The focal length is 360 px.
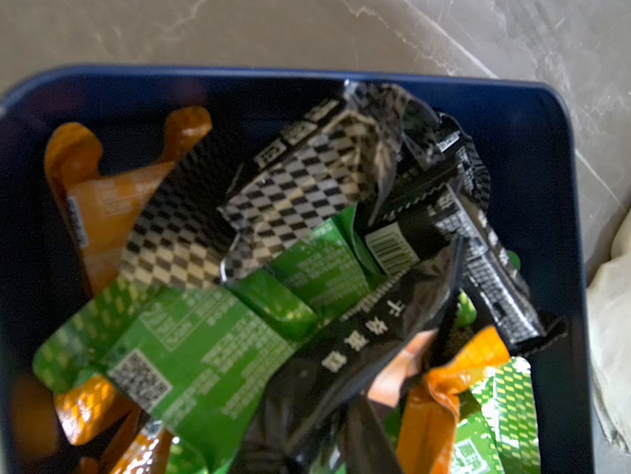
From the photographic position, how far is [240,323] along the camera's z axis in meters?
0.098

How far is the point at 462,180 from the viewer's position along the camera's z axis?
0.113 meters

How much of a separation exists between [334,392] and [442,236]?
0.196ft

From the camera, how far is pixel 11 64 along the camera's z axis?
0.338 ft

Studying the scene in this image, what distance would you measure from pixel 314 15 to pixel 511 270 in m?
0.124

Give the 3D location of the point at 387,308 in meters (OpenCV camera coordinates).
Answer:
(0.020, 0.018, 0.099)

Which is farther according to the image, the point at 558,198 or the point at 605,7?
the point at 605,7

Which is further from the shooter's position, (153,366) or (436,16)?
(436,16)

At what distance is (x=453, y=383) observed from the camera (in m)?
0.121

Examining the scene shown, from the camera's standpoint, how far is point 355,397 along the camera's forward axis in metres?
0.089

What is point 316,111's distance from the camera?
89 mm

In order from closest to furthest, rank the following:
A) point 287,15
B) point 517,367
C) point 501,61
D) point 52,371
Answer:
point 52,371, point 287,15, point 517,367, point 501,61

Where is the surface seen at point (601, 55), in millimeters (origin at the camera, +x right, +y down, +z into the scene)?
(213, -126, 260)

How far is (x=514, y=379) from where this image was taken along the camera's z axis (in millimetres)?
171

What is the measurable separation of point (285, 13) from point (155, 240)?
10.9 cm

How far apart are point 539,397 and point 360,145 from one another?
160 millimetres

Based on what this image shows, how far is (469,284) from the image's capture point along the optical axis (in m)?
0.121
